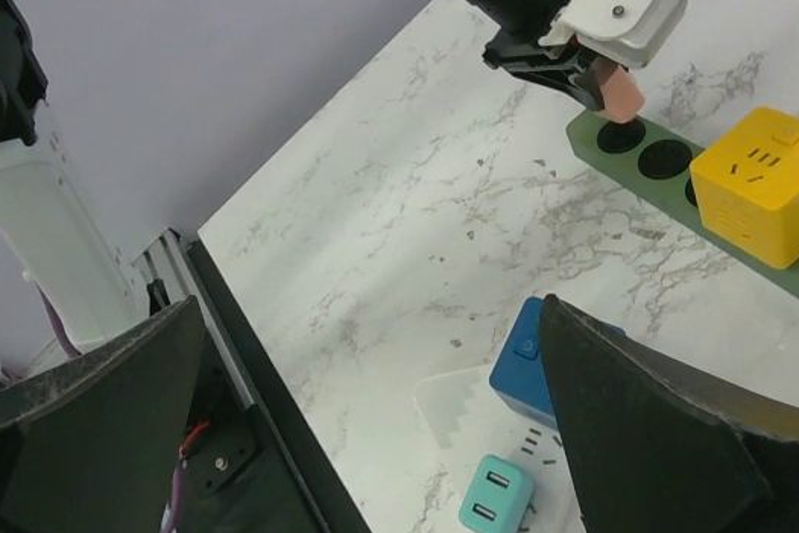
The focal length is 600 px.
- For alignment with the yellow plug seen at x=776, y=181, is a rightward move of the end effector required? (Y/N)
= Y
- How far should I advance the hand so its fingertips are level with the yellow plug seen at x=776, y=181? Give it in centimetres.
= 14.5
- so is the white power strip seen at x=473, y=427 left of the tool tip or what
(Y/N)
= N
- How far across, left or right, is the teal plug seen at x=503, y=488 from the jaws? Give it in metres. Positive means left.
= -0.070
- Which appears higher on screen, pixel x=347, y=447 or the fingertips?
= the fingertips
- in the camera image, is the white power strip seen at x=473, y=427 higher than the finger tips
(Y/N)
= N
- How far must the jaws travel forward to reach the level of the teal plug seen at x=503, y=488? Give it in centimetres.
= 2.0
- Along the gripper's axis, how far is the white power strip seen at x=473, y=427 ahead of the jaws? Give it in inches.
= 2.8
